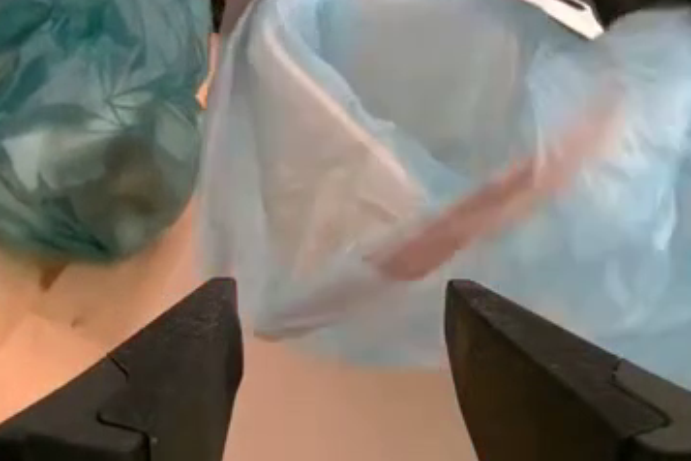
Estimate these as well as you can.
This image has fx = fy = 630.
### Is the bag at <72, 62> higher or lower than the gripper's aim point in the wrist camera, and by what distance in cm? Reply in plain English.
On the wrist cam picture, the bag at <72, 62> is away from where the fingers aim, vertically, by 0.5 cm up.

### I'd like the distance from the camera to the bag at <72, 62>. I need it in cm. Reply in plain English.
In camera coordinates, the bag at <72, 62> has a depth of 38.4 cm.

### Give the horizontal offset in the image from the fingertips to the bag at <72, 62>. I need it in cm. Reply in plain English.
Taken left-right from the claw, the bag at <72, 62> is located 14.4 cm left.

